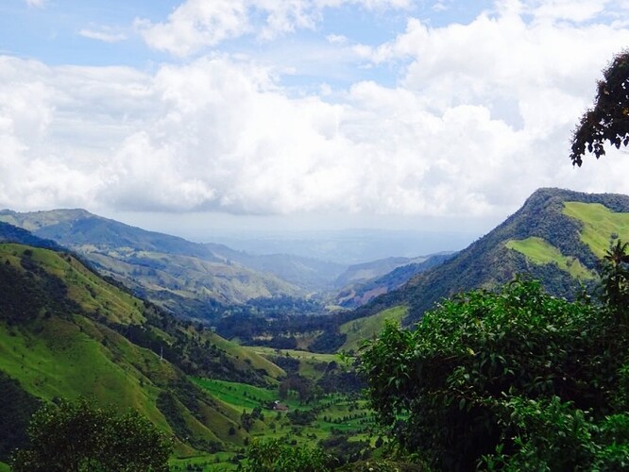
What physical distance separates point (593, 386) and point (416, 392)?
164 inches

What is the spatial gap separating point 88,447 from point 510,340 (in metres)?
45.3

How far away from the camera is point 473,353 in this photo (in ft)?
39.0

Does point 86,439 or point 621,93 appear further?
point 86,439

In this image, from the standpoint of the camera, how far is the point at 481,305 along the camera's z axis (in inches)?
584

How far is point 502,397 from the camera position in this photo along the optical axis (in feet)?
38.1

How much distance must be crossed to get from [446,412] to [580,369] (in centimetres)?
340

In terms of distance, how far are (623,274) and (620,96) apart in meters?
5.77

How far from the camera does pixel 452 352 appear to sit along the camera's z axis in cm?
1278

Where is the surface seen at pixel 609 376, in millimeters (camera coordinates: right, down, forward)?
(6718, 3192, 11891)

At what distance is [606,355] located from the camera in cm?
1202

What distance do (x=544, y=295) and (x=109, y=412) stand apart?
153 feet

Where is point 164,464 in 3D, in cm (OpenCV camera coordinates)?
(-1441, 2204, 5028)

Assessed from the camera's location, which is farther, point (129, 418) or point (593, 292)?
point (129, 418)

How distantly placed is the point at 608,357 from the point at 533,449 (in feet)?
15.8

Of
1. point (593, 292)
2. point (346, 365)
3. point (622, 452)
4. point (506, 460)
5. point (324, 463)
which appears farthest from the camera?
point (324, 463)

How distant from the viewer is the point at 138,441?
48.2 metres

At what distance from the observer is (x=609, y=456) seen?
7.58 m

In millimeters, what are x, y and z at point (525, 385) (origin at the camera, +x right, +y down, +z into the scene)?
(4637, 3289, 11477)

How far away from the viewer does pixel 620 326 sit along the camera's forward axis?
12.6 meters

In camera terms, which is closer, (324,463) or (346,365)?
(346,365)

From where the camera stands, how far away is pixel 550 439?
27.3ft

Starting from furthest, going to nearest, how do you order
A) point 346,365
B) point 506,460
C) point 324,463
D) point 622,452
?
point 324,463 → point 346,365 → point 506,460 → point 622,452
